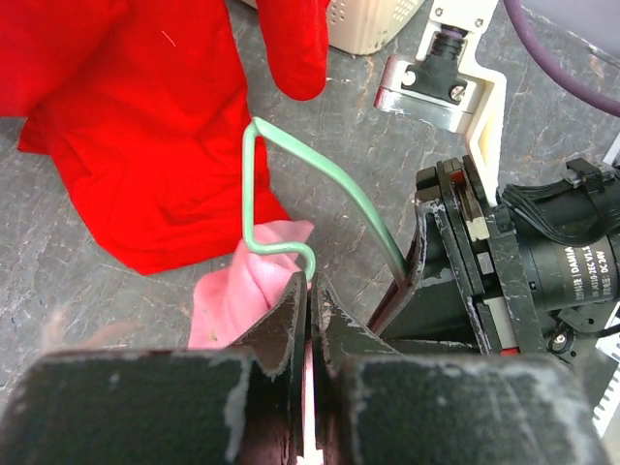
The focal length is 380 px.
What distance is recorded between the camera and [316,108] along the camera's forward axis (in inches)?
17.97

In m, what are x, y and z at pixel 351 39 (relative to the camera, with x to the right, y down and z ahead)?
(0.041, -0.227, 0.442)

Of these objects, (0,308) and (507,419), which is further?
(0,308)

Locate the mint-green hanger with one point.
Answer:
[249, 183]

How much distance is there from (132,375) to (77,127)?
1.454ft

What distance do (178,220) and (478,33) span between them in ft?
1.132

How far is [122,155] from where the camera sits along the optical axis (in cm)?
41.4

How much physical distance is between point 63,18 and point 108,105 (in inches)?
4.70

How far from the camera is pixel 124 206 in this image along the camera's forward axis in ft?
1.338

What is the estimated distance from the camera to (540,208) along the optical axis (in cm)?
16.0

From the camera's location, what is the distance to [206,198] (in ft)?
1.352

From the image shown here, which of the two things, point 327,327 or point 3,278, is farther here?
point 3,278

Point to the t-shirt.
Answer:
[242,285]

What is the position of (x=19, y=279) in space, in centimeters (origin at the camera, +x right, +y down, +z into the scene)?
(-31.8, 5.1, 40.2)

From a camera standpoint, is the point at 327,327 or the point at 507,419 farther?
the point at 327,327

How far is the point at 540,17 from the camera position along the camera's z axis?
1.664 ft

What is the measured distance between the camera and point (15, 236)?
1.356 ft

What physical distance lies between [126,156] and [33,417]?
17.29 inches

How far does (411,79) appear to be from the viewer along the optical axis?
0.472ft
